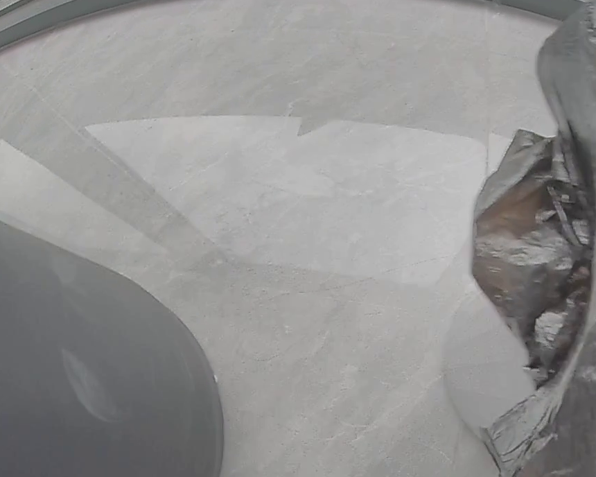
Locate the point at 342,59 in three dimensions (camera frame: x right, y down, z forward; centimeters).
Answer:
(5.1, -23.6, 46.9)

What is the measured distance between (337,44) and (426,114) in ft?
0.541

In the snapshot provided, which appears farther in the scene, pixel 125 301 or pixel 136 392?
pixel 125 301

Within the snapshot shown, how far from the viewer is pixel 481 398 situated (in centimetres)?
28.6

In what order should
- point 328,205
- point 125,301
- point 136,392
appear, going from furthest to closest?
point 328,205, point 125,301, point 136,392

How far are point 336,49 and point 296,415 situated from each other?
17.92 inches

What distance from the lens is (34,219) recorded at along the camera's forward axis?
471mm

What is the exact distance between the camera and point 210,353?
35.3cm

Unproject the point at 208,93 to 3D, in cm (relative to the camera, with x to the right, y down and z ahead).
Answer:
(-11.8, -19.4, 48.3)

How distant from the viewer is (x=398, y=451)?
285 mm

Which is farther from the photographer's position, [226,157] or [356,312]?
[226,157]

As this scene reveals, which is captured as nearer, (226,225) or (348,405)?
(348,405)

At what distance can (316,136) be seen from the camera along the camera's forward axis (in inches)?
16.79

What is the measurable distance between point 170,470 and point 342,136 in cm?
37.0

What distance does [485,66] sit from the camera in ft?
1.432

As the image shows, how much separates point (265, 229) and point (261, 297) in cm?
7.4

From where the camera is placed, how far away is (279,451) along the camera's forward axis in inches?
12.02

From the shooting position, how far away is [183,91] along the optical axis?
494mm

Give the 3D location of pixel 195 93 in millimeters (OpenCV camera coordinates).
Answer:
(-137, -198, 488)

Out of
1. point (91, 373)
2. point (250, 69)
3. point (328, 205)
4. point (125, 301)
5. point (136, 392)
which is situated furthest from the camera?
point (250, 69)

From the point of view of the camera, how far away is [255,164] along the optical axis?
426mm

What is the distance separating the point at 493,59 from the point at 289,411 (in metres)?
0.510

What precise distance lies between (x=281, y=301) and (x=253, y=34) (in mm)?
396
